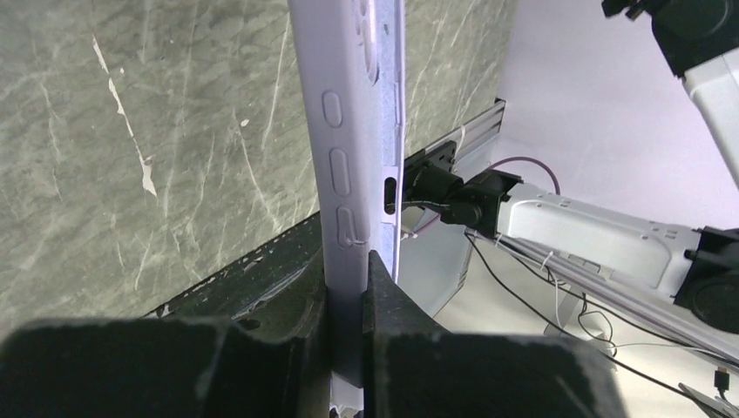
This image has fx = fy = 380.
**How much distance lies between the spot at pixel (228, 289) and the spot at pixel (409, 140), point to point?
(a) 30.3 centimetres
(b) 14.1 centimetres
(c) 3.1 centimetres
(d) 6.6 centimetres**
(a)

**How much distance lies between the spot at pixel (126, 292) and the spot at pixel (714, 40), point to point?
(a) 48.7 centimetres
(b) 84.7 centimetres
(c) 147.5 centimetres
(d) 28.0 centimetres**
(a)

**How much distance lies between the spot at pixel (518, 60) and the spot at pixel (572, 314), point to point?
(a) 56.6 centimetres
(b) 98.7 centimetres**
(a)

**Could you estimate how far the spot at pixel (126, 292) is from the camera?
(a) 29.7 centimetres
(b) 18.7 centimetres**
(a)

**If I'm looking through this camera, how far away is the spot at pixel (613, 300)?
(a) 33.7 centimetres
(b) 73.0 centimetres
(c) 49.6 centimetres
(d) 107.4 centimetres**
(b)

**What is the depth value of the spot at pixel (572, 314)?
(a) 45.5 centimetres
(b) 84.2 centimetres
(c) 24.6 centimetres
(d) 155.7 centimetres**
(b)

